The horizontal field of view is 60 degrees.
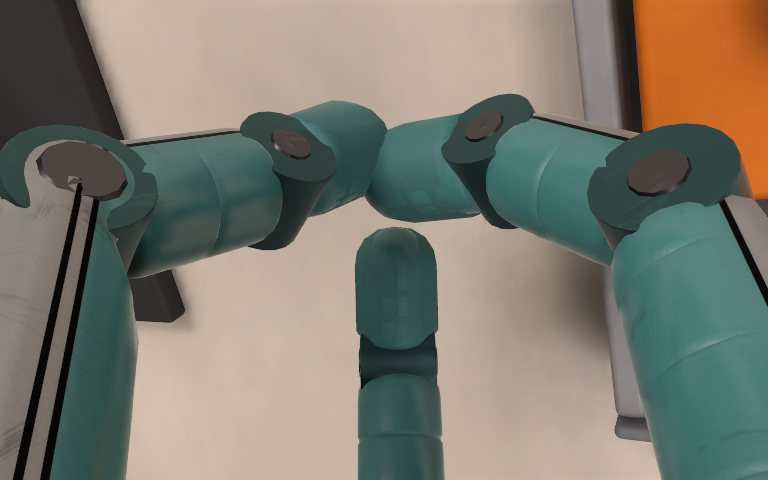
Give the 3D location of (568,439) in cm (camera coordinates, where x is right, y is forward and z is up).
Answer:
(5.9, 21.5, -6.4)

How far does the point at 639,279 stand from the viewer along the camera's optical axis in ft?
0.25

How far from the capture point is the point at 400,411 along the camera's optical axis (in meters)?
0.14

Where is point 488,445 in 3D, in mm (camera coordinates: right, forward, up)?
(36, 231, -71)

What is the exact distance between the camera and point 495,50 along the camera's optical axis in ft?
0.57

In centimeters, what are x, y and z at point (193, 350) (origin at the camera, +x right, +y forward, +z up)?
(-8.0, 28.2, -4.7)

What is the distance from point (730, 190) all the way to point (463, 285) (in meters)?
0.14

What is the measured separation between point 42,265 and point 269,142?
0.04 metres

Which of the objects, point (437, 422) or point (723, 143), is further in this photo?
point (437, 422)

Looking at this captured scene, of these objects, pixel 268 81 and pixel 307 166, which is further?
pixel 268 81

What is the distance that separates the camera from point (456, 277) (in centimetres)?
20.8

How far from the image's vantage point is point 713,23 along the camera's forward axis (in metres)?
0.13

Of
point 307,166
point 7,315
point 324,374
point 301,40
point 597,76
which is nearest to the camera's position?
point 7,315

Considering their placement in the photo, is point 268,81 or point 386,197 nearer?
point 386,197

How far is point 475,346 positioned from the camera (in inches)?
8.51

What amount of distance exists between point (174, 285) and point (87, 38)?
0.10 metres

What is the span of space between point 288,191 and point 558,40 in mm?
95

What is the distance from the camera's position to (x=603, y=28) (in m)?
0.14

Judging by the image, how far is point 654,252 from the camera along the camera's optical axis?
0.07 meters

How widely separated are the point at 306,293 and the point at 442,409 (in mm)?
63

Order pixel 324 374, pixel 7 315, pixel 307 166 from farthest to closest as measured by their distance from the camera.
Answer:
pixel 324 374 → pixel 307 166 → pixel 7 315

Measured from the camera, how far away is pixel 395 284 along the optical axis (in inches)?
5.70

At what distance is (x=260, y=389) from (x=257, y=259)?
6.2cm
